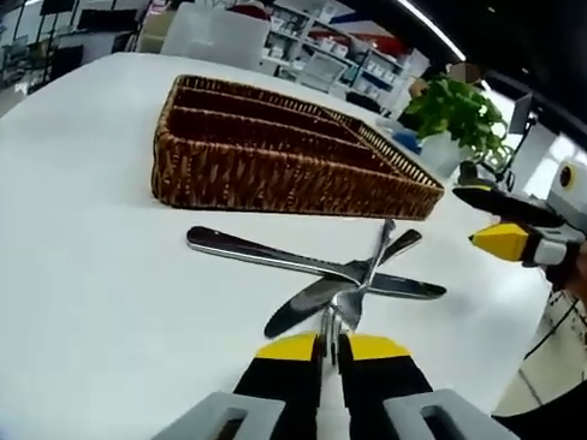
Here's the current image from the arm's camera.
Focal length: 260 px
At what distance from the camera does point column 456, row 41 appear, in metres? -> 2.881
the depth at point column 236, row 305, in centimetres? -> 13.3
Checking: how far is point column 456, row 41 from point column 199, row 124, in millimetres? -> 4888
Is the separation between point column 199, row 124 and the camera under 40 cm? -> Yep.
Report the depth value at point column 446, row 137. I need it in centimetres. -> 62.8
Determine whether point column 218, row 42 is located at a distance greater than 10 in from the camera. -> Yep.
